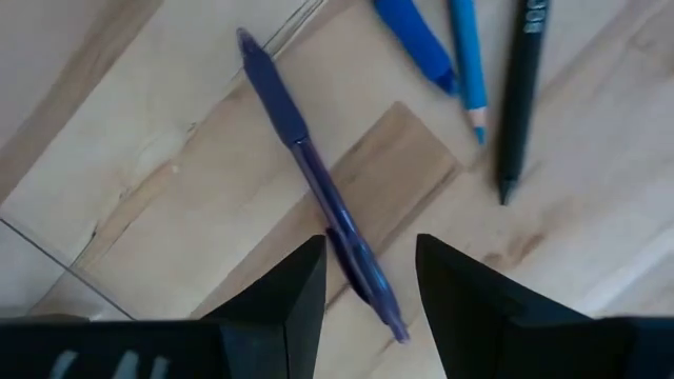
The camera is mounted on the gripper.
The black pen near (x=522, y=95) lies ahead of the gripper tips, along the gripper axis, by 4cm.
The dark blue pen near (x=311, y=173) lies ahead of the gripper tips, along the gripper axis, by 4cm.
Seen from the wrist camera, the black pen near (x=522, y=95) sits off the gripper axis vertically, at 4cm up.
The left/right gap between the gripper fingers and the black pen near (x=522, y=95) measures 6cm to the right.
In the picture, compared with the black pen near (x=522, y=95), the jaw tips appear lower.
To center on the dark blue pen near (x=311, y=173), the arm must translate left.
